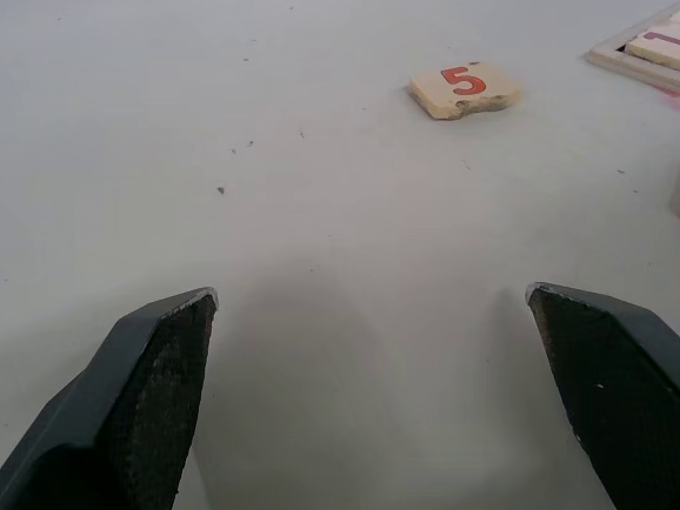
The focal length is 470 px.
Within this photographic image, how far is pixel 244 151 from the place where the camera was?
0.538ft

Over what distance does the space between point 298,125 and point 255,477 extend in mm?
127

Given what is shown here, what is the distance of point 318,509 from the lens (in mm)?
85

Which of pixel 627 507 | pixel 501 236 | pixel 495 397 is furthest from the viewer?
pixel 501 236

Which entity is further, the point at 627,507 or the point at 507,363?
the point at 507,363

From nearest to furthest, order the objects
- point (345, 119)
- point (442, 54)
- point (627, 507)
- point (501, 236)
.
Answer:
point (627, 507)
point (501, 236)
point (345, 119)
point (442, 54)

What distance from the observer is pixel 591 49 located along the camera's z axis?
0.687 ft

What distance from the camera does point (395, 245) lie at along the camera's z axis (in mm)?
131

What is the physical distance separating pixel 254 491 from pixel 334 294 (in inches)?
1.95

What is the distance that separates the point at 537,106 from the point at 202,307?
0.508ft

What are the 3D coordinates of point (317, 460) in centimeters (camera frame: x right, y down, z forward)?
(-0.5, 4.1, 9.1)

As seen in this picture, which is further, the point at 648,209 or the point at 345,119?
the point at 345,119

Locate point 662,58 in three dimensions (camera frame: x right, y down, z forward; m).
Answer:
(0.137, -0.084, 0.197)

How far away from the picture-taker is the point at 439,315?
0.374ft

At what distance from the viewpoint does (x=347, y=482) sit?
0.09 meters

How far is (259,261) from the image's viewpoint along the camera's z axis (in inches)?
5.00

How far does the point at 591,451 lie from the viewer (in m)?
0.09

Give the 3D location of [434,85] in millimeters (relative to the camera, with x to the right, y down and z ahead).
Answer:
(38, -68, 184)

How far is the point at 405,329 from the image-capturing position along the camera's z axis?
0.11 metres

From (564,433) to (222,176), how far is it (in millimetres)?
121

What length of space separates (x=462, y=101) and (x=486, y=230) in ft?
0.22

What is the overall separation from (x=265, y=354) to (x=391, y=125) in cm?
10.6
